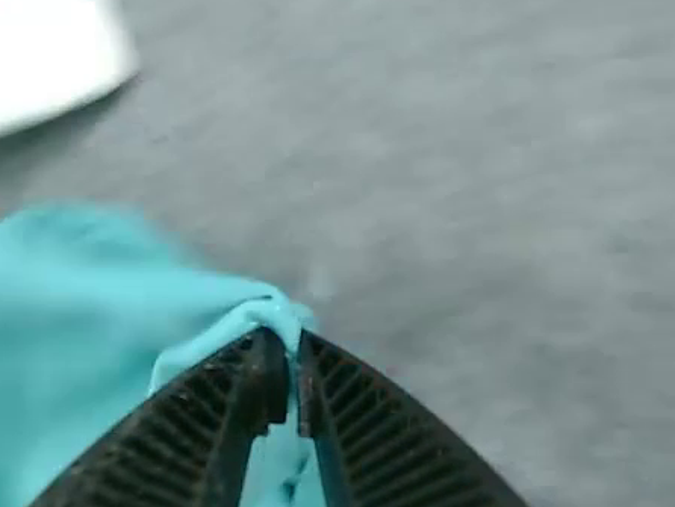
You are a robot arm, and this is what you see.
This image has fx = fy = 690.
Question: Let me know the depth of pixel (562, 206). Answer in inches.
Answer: about 11.9 inches

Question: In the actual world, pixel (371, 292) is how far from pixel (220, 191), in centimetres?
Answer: about 7.6 centimetres

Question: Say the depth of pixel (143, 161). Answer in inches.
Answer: about 11.1 inches

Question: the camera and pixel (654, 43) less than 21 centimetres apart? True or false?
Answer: false

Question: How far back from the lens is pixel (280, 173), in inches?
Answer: about 11.3 inches

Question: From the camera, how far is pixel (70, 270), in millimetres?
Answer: about 237 millimetres

